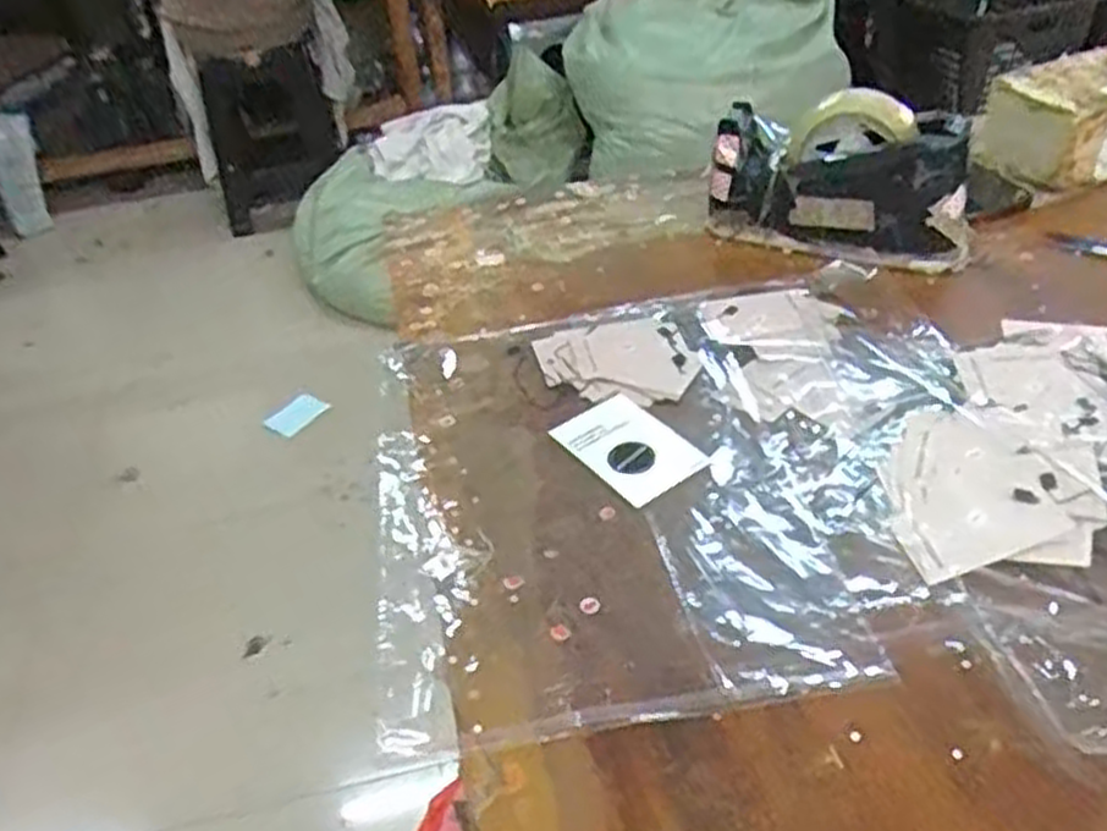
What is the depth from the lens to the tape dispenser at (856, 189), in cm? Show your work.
Edge pixels: (711, 154), (966, 190)
True size across the view ≈ 21.0 cm
Size in the image = √((966 - 711)² + (190 - 154)²) = 258 px
Focal length ≈ 940 px
Depth = focal length · true size / size in the image = 940 · 21.0 / 258 = 76.5 cm
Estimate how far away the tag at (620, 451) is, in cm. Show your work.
Edge pixels: (549, 432), (710, 462)
True size across the view ≈ 10.5 cm
Size in the image = √((710 - 549)² + (462 - 432)²) = 164 px
Depth = focal length · true size / size in the image = 940 · 10.5 / 164 = 60.2 cm
